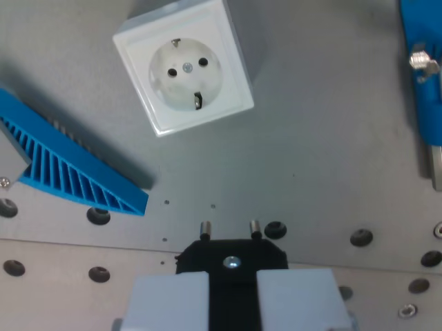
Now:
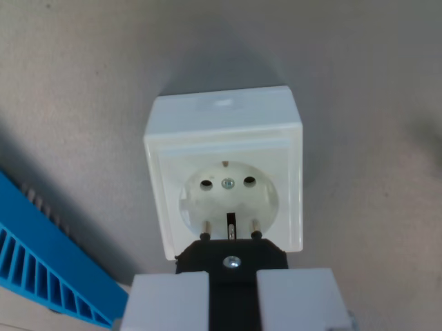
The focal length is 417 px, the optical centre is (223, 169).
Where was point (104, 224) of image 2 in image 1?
[115, 139]
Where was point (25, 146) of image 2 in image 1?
[42, 86]
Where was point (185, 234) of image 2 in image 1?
[163, 110]
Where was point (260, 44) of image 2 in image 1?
out of view
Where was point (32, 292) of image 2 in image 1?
[71, 193]
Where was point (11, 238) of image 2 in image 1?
[45, 151]
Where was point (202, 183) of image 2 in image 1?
[169, 72]
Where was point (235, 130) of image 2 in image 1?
[174, 15]
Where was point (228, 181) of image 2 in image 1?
[188, 66]
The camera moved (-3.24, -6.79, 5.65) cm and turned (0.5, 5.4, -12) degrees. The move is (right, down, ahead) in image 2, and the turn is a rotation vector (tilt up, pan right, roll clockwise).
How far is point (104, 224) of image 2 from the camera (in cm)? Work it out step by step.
Match in image 1: (115, 139)
Lens distortion: small
Without the rotation = (115, 139) rotated by (-0.5, -5.4, 12) degrees = (81, 115)
Shift in y = 115 - 224 = -109 px
Pixels from centre = 115 - 169 = -54 px
Depth = (focal length × move down - pixels from centre × move ahead) / shift = (417 × (-6.79) - (-54) × 5.65) / (-109) = (-2831.43 - (-305.1)) / (-109) = -2526.33 / (-109) = 23.2 cm
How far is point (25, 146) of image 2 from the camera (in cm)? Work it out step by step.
Match in image 1: (42, 86)
Lens distortion: small
Without the rotation = (42, 86) rotated by (-0.5, -5.4, 12) degrees = (16, 45)
Shift in y = 45 - 146 = -101 px
Pixels from centre = 45 - 169 = -124 px
Depth = (focal length × move down - pixels from centre × move ahead) / shift = (417 × (-6.79) - (-124) × 5.65) / (-101) = (-2831.43 - (-700.6)) / (-101) = -2130.83 / (-101) = 21.1 cm
